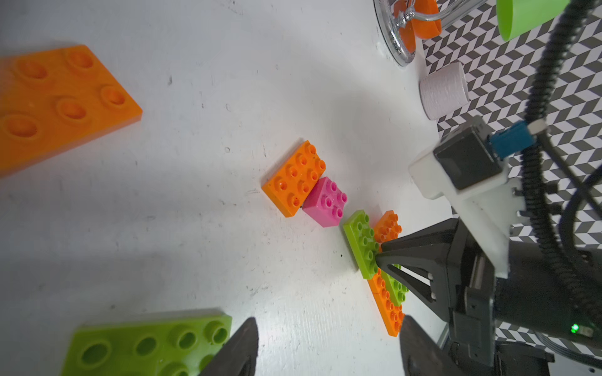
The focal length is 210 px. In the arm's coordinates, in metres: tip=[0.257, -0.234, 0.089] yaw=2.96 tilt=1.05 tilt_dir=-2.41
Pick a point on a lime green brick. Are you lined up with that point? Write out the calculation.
Lime green brick: at (140, 345)
Spot straight below the gripper: (242, 301)
Error right in the picture ≈ -0.053 m
Error up in the picture ≈ -0.012 m
Picture right, in the arm's axes = (cos(yaw), sin(yaw)) = (cos(2.96), sin(2.96)) = (-0.984, 0.181)
Picture up, in the arm's axes = (-sin(yaw), cos(yaw)) = (-0.181, -0.984)
Move = error right * picture right + error up * picture up = -0.053 * (-0.984, 0.181) + (-0.012) * (-0.181, -0.984) = (0.054, 0.002) m
New position = tip + move = (0.257, -0.234) + (0.054, 0.002) = (0.311, -0.232) m
Length of the move = sqrt(0.054^2 + 0.002^2) = 0.054 m
Lined up (within 0.02 m)? 0.054 >= 0.02, so no
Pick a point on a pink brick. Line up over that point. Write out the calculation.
Pink brick: at (326, 201)
Spot straight below the gripper: (242, 301)
Error right in the picture ≈ 0.058 m
Error up in the picture ≈ 0.071 m
Picture right, in the arm's axes = (cos(yaw), sin(yaw)) = (cos(2.96), sin(2.96)) = (-0.984, 0.181)
Picture up, in the arm's axes = (-sin(yaw), cos(yaw)) = (-0.181, -0.984)
Move = error right * picture right + error up * picture up = 0.058 * (-0.984, 0.181) + 0.071 * (-0.181, -0.984) = (-0.070, -0.059) m
New position = tip + move = (0.257, -0.234) + (-0.070, -0.059) = (0.187, -0.293) m
Length of the move = sqrt((-0.070)^2 + (-0.059)^2) = 0.092 m
Lined up already (within 0.02 m)? 0.092 >= 0.02, so no
